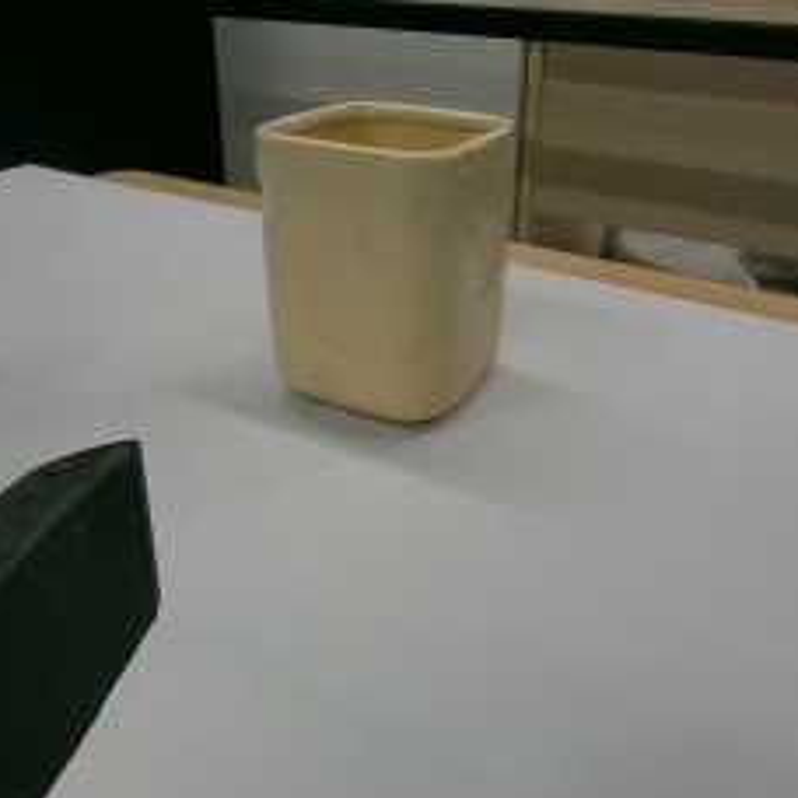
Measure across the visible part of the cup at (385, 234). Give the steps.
Actual span ~ 13.5 cm
Opposite edges: (385, 103), (385, 418)
Apparent span = 418 - 103 = 315 px
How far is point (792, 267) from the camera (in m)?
2.006
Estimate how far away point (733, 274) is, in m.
1.841
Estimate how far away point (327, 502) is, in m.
0.267
